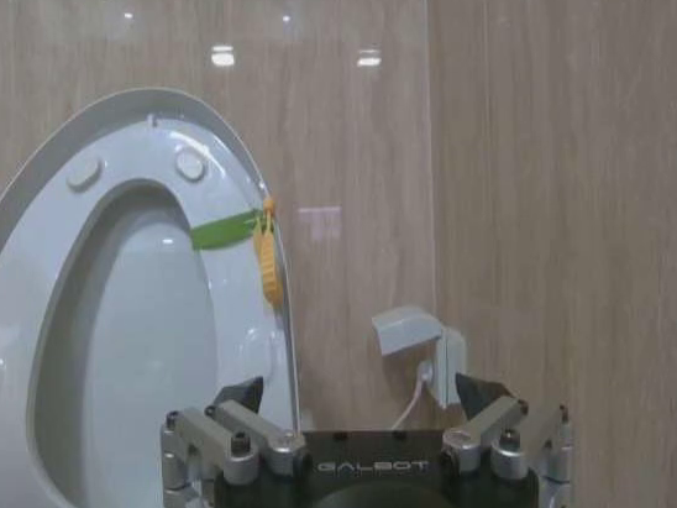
Between the surface at (586, 304) and the surface at (93, 113), the nearer to the camera turns out to be the surface at (586, 304).
Between the surface at (644, 99) and the surface at (551, 11), the one more in the foreground is the surface at (644, 99).
The front-to-back separation from the lid at (146, 335) back to the surface at (441, 229) is 0.301 metres.
As the crow flies, the lid at (146, 335) to the surface at (93, 113) is 0.241 metres.
Straight-line distance, the surface at (30, 257) to the surface at (644, 507): 0.675 metres.
The photo places the surface at (644, 507) at a depth of 0.344 metres.
